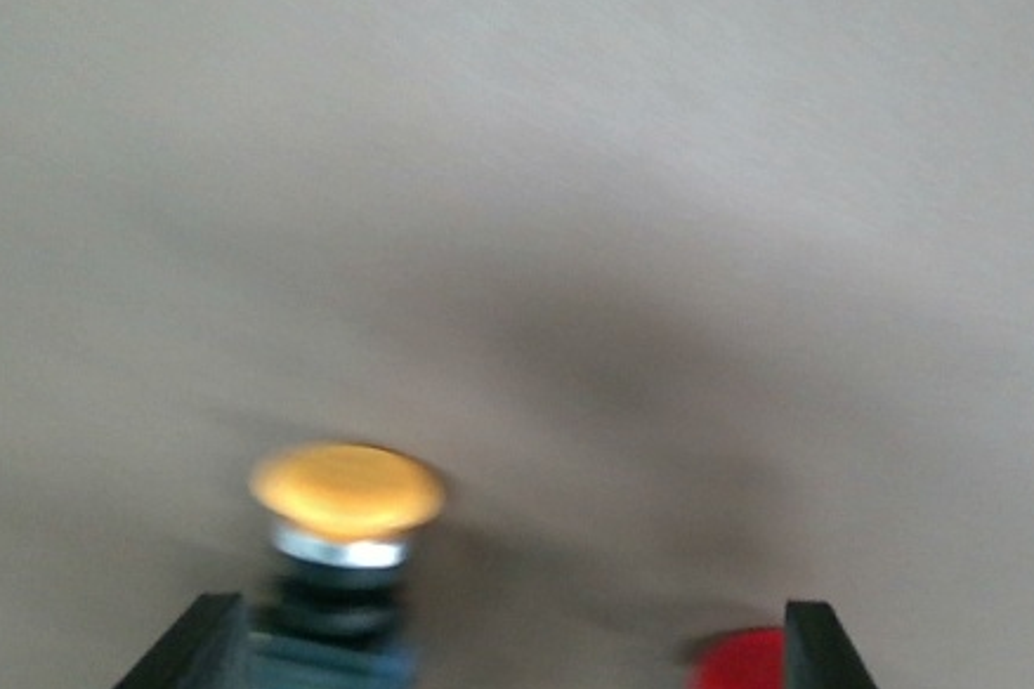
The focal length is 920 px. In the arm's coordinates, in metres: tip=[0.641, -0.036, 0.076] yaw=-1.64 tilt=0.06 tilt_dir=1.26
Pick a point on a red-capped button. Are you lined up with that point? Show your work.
Red-capped button: pixel (737, 676)
Going straight down, the gripper lands at: (555, 491)
Error right in the picture ≈ 0.046 m
Error up in the picture ≈ -0.042 m
Picture right, in the arm's axes = (cos(yaw), sin(yaw)) = (cos(-1.64), sin(-1.64)) = (-0.069, -0.998)
Picture up, in the arm's axes = (-sin(yaw), cos(yaw)) = (0.998, -0.069)
Move = error right × picture right + error up × picture up = 0.046 × (-0.069, -0.998) + (-0.042) × (0.998, -0.069) = (-0.045, -0.043) m
Goal = tip + move = (0.641, -0.036) + (-0.045, -0.043) = (0.596, -0.079) m
Distance to move = √((-0.045)² + (-0.043)²) = 0.062 m
Lined up (within 0.02 m)? 0.062 ≥ 0.02, so no
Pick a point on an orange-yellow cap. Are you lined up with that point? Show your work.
Orange-yellow cap: pixel (350, 494)
Going straight down, the gripper lands at: (555, 491)
Error right in the picture ≈ -0.046 m
Error up in the picture ≈ 0.008 m
Picture right, in the arm's axes = (cos(yaw), sin(yaw)) = (cos(-1.64), sin(-1.64)) = (-0.069, -0.998)
Picture up, in the arm's axes = (-sin(yaw), cos(yaw)) = (0.998, -0.069)
Move = error right × picture right + error up × picture up = -0.046 × (-0.069, -0.998) + 0.008 × (0.998, -0.069) = (0.011, 0.045) m
Goal = tip + move = (0.641, -0.036) + (0.011, 0.045) = (0.652, 0.009) m
Distance to move = √(0.011² + 0.045²) = 0.046 m
Lined up (within 0.02 m)? 0.046 ≥ 0.02, so no
